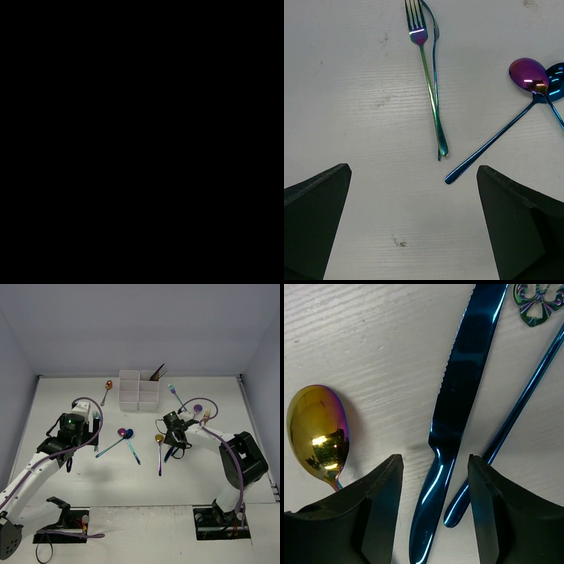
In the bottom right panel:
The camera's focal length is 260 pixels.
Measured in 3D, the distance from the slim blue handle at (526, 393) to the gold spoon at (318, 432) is 11.6 cm.
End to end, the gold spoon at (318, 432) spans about 5.4 cm.
